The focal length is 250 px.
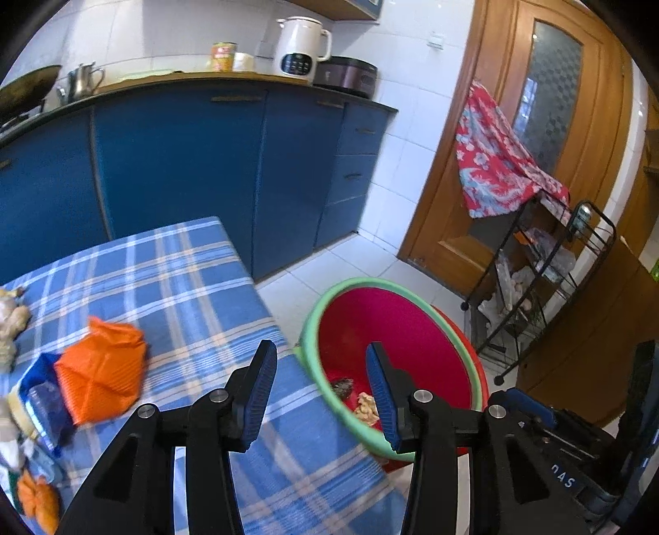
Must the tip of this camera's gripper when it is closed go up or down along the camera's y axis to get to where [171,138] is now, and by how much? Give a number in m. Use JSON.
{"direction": "up", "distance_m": 0.362}

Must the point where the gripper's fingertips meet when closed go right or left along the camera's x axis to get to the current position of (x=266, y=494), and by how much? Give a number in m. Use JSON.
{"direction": "left", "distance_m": 0.041}

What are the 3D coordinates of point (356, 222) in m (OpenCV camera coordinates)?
(0.188, -0.346, 1.451)

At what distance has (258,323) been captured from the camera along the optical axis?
249 mm

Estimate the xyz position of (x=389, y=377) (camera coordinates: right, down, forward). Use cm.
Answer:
(2.4, 3.6, 8.8)

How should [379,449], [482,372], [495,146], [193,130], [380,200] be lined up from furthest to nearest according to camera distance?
[380,200], [495,146], [193,130], [482,372], [379,449]

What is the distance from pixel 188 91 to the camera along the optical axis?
391 mm

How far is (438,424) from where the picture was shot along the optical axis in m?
0.061

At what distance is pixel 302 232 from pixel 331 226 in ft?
0.730

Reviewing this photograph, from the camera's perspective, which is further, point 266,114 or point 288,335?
point 288,335

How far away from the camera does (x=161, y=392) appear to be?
6.65 inches

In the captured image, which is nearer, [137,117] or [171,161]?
[137,117]

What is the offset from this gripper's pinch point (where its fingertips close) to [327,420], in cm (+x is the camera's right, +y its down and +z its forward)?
(0.3, 8.0, 5.6)

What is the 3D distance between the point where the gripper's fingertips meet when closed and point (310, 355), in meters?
0.113

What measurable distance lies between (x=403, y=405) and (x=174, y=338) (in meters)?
0.221

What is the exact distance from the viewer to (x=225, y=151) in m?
0.580

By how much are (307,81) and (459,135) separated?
71.3cm

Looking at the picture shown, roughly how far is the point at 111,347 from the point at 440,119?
134.1cm

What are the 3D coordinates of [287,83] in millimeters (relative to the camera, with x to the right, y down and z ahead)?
(-103, -567, 560)

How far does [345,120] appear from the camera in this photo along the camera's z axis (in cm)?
85.9

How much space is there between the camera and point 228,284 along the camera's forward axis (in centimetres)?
28.0

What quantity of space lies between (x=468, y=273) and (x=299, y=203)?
0.926 m

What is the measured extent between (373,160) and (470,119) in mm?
558

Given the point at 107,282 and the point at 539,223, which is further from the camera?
the point at 539,223

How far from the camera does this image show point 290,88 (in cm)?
59.0

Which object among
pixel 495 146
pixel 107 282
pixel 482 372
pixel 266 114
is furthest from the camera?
pixel 495 146

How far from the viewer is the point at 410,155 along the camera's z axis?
111.9 cm
